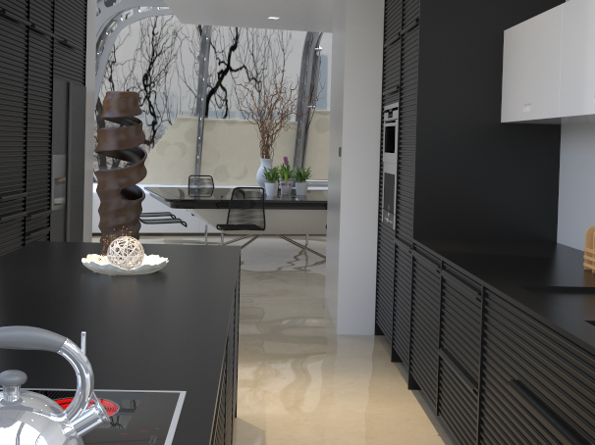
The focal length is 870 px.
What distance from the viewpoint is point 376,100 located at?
624 cm

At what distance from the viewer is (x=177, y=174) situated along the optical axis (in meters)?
13.0

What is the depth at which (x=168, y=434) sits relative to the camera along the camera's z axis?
151 cm

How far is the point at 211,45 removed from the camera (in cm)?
1246

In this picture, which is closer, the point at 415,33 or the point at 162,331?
the point at 162,331

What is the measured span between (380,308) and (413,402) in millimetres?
1455

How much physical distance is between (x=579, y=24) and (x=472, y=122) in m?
1.23

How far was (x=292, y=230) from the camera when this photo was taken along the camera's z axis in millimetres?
10233

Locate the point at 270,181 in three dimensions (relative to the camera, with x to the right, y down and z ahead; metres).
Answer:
(-0.32, -0.49, 10.37)

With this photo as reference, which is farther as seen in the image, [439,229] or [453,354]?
[439,229]

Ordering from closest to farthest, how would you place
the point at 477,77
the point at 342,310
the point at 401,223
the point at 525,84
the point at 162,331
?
the point at 162,331
the point at 525,84
the point at 477,77
the point at 401,223
the point at 342,310

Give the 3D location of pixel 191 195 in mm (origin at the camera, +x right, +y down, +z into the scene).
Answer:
(-1208, -310, 9945)

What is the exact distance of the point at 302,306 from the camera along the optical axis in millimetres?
7435

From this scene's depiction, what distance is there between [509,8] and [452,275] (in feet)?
5.79

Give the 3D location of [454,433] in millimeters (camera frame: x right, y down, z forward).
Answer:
(685, 924, 3884)

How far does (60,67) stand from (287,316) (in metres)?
2.60

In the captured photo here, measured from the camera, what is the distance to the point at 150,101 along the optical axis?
12565mm

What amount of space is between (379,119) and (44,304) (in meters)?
3.97

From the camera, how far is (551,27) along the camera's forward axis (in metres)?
4.04

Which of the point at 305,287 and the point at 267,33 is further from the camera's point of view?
the point at 267,33

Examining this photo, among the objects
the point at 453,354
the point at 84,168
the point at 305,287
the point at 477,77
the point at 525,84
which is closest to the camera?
the point at 453,354

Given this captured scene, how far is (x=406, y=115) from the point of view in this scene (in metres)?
5.19

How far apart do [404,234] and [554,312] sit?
2.52 metres
